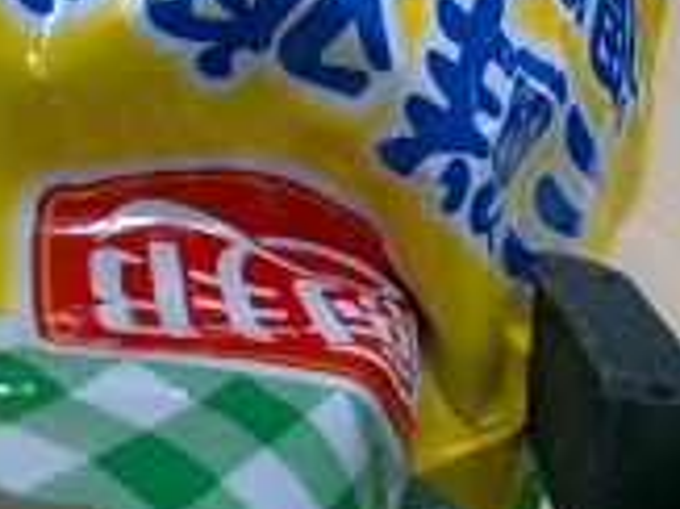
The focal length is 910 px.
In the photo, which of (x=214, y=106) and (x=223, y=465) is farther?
(x=214, y=106)

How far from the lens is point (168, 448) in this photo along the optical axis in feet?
0.22

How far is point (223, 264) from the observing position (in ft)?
0.26

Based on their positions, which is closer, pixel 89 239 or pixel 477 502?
pixel 89 239

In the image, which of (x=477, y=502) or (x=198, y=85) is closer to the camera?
(x=198, y=85)

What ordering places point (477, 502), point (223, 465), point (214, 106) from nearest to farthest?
point (223, 465) → point (214, 106) → point (477, 502)

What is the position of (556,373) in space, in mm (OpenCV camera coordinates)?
(22, 12, 92)

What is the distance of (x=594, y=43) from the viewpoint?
0.349ft

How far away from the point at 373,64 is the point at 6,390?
1.56 inches

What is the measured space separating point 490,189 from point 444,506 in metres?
0.04

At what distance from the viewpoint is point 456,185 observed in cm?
8.6

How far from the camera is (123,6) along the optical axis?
0.234 ft

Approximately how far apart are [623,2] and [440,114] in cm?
5.0

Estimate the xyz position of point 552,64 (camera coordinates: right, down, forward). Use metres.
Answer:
(0.022, -0.020, 0.095)

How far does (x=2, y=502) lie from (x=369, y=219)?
0.472ft

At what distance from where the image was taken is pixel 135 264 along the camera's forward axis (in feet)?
0.25

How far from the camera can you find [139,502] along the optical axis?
63 mm

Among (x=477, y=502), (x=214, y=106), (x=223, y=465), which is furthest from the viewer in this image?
(x=477, y=502)

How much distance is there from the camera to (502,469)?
108mm

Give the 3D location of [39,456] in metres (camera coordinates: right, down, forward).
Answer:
(-0.021, 0.014, 0.063)

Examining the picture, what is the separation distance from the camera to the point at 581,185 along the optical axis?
0.11 m
